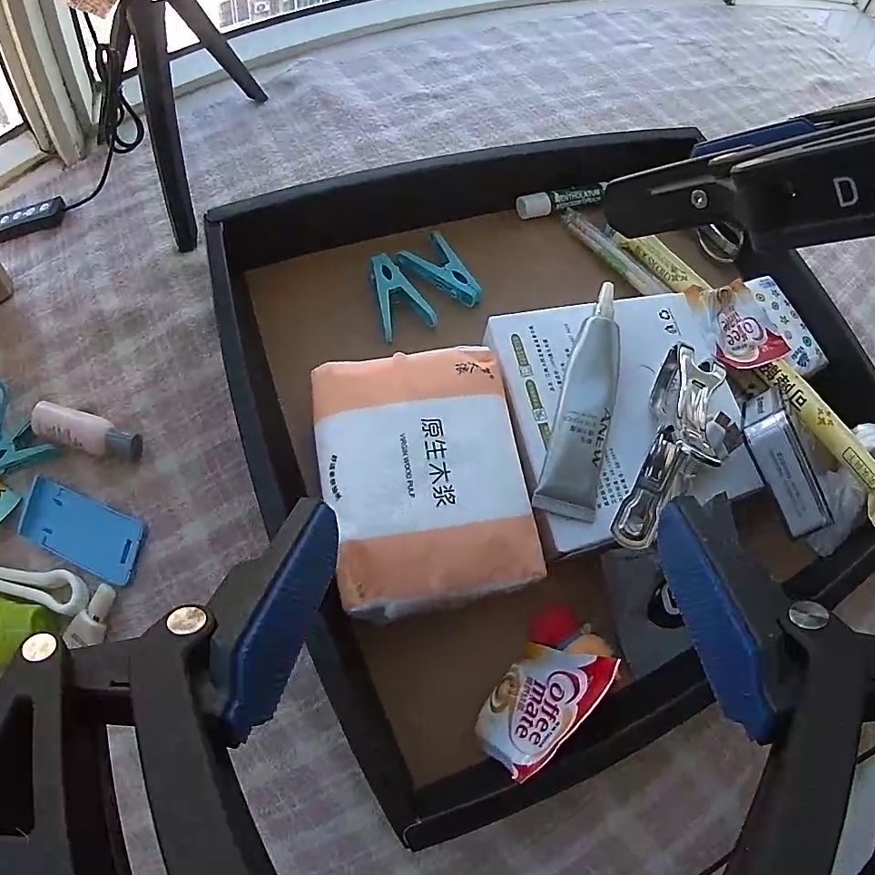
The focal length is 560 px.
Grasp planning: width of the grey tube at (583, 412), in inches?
1.0 inches.
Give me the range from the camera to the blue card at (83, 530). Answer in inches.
8.4 inches.
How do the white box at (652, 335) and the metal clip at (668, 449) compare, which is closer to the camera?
The metal clip.
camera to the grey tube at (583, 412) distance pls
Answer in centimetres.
24.6 centimetres.
